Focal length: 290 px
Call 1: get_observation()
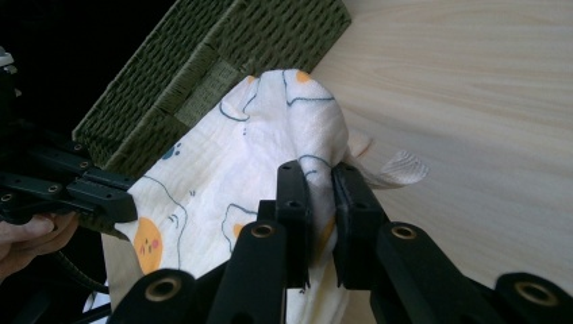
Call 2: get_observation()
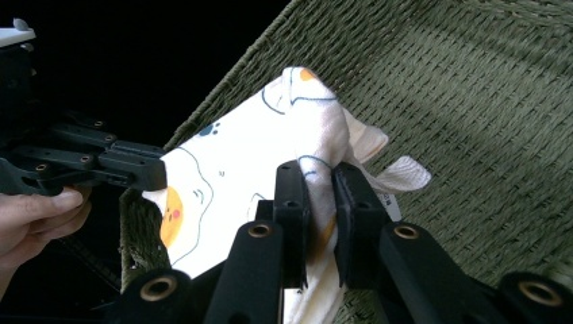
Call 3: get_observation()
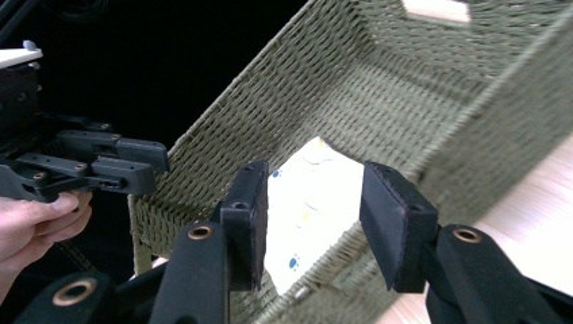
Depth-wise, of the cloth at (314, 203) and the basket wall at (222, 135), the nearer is the cloth.
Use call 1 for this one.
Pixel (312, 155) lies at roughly 10.2 centimetres from the camera.
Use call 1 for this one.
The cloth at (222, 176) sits 17.4 centimetres from the camera.
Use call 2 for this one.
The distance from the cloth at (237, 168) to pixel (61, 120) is 14.8 centimetres.
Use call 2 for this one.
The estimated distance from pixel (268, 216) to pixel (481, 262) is 17.5 centimetres.
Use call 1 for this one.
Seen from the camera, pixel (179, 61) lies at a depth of 52.0 centimetres.
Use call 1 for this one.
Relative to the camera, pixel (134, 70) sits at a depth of 49.0 centimetres.
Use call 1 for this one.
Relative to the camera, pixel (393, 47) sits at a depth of 30.3 centimetres.
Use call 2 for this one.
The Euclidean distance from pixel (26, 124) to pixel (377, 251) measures 24.3 centimetres.
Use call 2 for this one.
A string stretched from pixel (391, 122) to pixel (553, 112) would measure 11.5 centimetres.
